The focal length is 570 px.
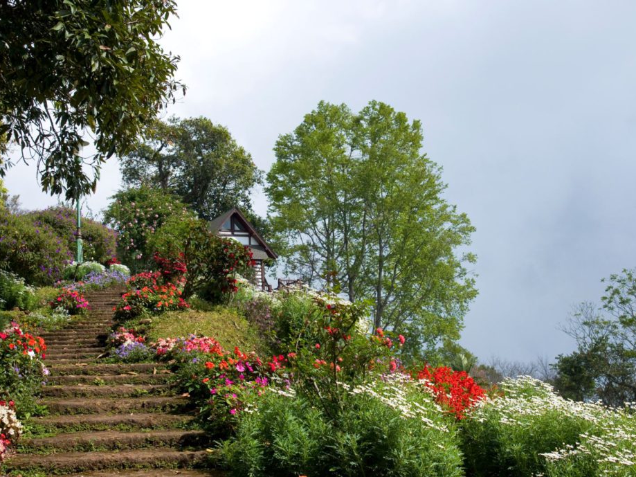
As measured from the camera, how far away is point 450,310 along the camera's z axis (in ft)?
72.1

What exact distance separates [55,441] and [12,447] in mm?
420

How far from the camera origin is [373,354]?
598 cm

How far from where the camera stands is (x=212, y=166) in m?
34.6

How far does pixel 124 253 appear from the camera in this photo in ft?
87.9

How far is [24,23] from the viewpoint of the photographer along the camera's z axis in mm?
7642

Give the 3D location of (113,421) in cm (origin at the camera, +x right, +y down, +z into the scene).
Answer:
(-235, 210, 654)

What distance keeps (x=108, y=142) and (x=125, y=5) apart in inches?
84.8

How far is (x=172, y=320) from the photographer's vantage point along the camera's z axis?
10529mm

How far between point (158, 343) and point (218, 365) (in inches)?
85.0

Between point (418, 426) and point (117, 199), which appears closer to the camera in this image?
point (418, 426)

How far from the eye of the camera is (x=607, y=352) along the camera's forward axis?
1809 cm

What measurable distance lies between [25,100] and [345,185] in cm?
1327

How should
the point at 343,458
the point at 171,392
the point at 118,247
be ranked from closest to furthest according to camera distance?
the point at 343,458
the point at 171,392
the point at 118,247

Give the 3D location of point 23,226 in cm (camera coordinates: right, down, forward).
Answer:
(-761, -30, 1466)

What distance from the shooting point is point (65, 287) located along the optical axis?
48.1 ft

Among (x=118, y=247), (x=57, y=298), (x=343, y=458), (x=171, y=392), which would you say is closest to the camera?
(x=343, y=458)

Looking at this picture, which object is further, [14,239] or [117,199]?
[117,199]

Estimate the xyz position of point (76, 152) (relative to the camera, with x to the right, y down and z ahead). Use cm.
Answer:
(-437, -155, 1027)

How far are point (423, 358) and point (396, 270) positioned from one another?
355 cm

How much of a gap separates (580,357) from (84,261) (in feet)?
58.1

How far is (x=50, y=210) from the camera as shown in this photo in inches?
859

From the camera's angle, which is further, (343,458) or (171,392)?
(171,392)
